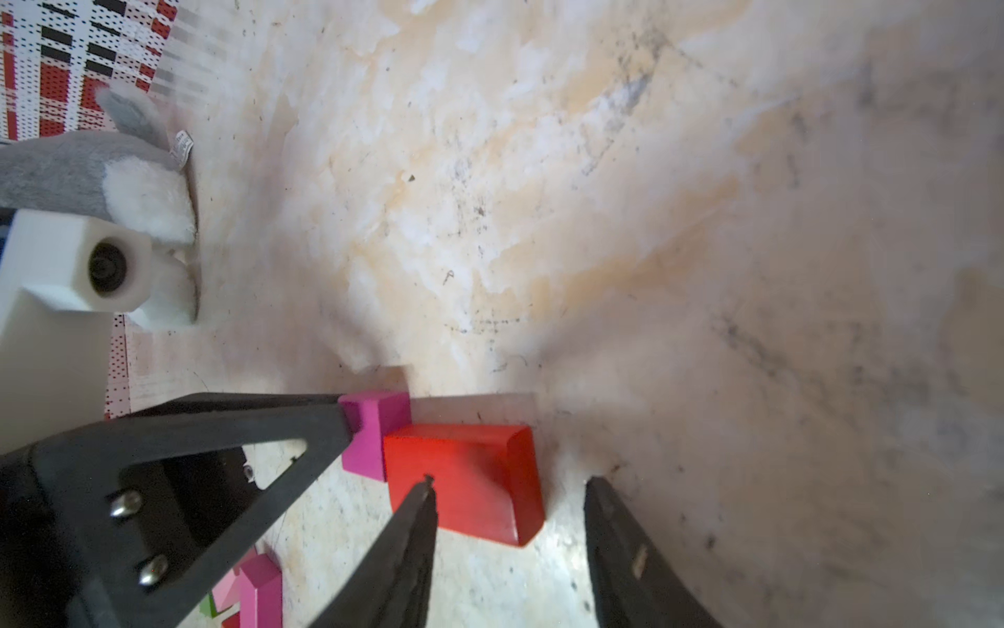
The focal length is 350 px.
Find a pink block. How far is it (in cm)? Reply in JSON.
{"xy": [259, 572], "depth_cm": 22.9}
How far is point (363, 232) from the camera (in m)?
0.17
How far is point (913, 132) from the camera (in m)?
0.06
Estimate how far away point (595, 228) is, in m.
0.10
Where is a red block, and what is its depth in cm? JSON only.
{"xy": [479, 461], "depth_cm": 10.8}
